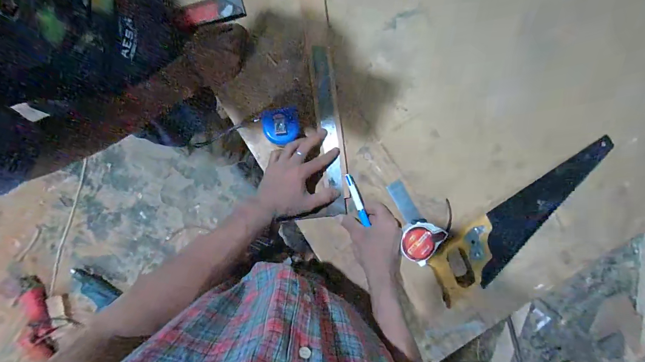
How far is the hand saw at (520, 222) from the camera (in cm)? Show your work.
Opposite edges: (439, 285), (613, 143)
Actual span: about 39.8 cm
Span in the image = sqrt((613 - 439)^2 + (285 - 143)^2) = 225 px
Focal length: about 290 px
Depth = focal length * actual span / span in the image = 290 * 39.8 / 225 = 51.3 cm
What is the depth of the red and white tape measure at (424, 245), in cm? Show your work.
Opposite edges: (432, 223), (406, 257)
Actual span: about 7.5 cm
Span in the image = sqrt((432 - 406)^2 + (257 - 223)^2) = 43 px
Depth = focal length * actual span / span in the image = 290 * 7.5 / 43 = 50.6 cm
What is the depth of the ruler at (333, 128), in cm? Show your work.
Opposite edges: (318, 45), (338, 189)
Actual span: about 26.1 cm
Span in the image = sqrt((338 - 318)^2 + (189 - 45)^2) = 145 px
Depth = focal length * actual span / span in the image = 290 * 26.1 / 145 = 52.2 cm
